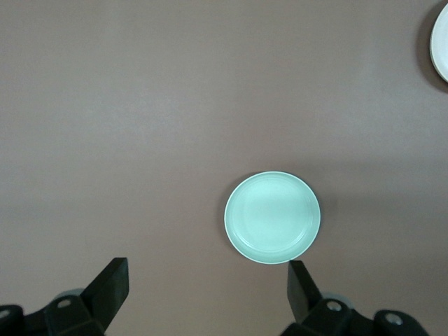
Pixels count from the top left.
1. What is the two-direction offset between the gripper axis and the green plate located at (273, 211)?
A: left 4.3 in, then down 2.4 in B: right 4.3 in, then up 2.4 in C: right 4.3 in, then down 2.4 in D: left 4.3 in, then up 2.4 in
C
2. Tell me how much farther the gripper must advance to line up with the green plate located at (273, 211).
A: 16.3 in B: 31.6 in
A
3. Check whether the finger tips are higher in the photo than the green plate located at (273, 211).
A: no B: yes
A
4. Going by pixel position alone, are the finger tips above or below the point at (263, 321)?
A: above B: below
A
